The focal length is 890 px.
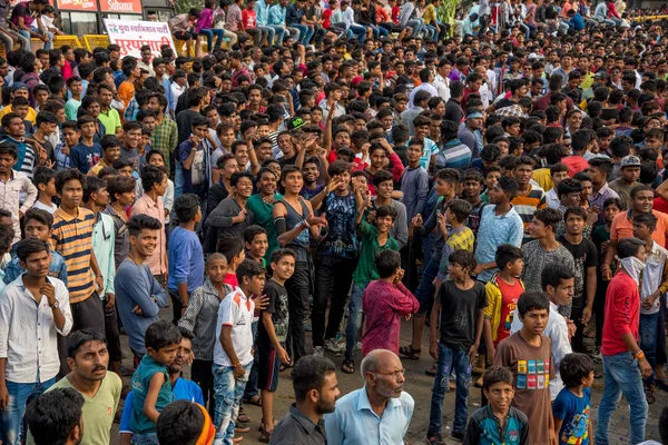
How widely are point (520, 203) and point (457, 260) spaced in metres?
2.22

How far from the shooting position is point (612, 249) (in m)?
8.77

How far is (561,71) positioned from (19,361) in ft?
46.1

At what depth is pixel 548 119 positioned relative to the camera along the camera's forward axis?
12242 mm

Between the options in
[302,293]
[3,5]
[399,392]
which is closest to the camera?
[399,392]

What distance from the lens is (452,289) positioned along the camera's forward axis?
716 cm

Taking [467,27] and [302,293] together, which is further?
[467,27]

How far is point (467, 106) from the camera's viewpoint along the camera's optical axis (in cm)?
1348

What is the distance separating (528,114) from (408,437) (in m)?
7.91

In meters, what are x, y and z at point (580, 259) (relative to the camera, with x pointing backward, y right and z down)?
(-8.51, 2.36, 0.36)

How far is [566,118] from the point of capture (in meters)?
13.1

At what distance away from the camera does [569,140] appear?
11602 millimetres

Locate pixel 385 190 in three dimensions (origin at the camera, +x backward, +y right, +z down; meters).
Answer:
(-8.71, 0.51, -0.31)

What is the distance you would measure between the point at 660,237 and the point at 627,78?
7.77m

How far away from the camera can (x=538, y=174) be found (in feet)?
32.3

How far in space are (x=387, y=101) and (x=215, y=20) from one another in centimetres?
904

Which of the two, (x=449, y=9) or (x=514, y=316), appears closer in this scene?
(x=514, y=316)

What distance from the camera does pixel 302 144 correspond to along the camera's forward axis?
10.0 meters

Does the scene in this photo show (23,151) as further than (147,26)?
No

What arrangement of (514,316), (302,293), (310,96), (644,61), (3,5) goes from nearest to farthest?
(514,316)
(302,293)
(310,96)
(3,5)
(644,61)

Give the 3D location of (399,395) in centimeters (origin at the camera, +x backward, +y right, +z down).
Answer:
(-508, 37, 99)

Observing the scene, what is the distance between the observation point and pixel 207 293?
675 centimetres

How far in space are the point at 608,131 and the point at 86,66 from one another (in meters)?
7.69
